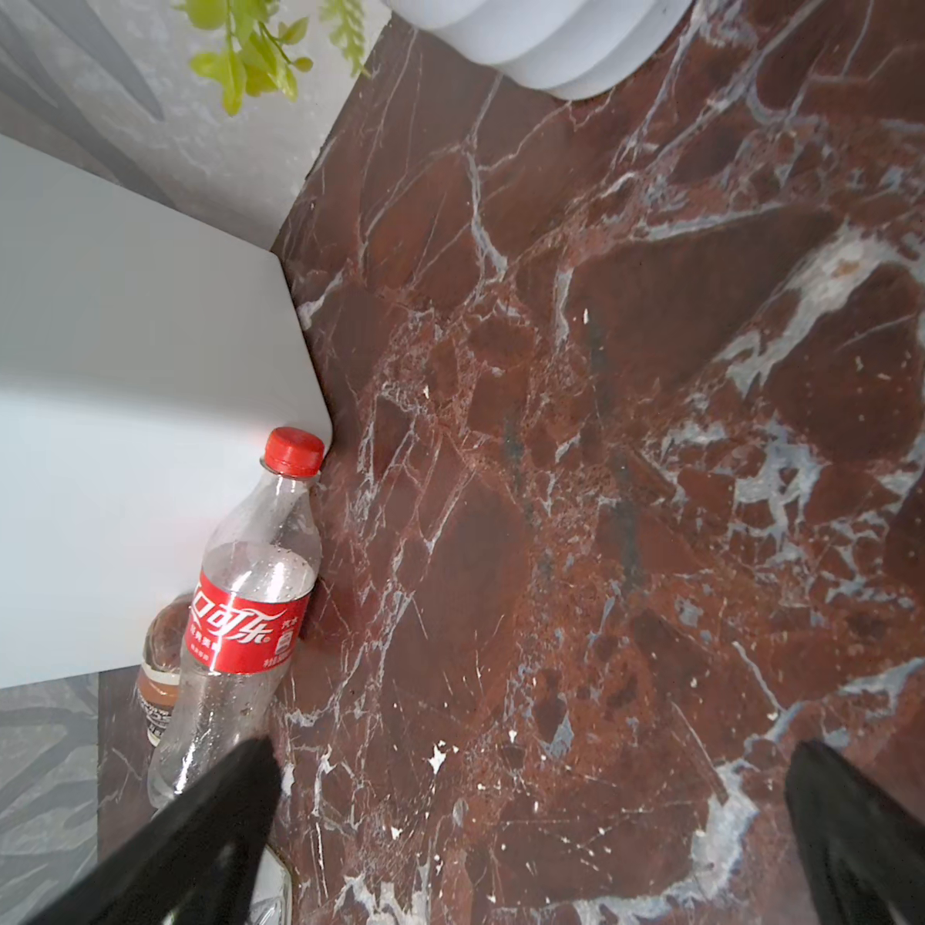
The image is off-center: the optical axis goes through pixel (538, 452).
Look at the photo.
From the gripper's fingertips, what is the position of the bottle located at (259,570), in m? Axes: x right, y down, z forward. -0.146, 0.003, 0.195
